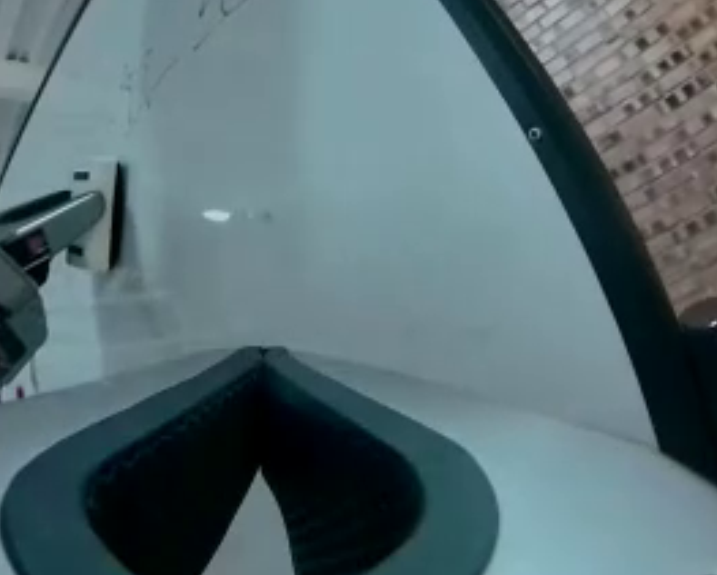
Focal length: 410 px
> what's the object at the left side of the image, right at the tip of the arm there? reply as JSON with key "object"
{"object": "whiteboard eraser"}
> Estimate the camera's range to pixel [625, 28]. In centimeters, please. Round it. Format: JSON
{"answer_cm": 133}
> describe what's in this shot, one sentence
A wrist-camera view of a whiteboard with a few dark marker marks at the top, a second gripper at the left holding an eraser against it, dark gripper fingers at the bottom and a patterned brick-like surface at the upper right.
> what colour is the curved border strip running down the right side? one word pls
black
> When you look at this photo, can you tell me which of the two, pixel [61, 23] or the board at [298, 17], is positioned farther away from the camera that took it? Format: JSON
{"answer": "pixel [61, 23]"}
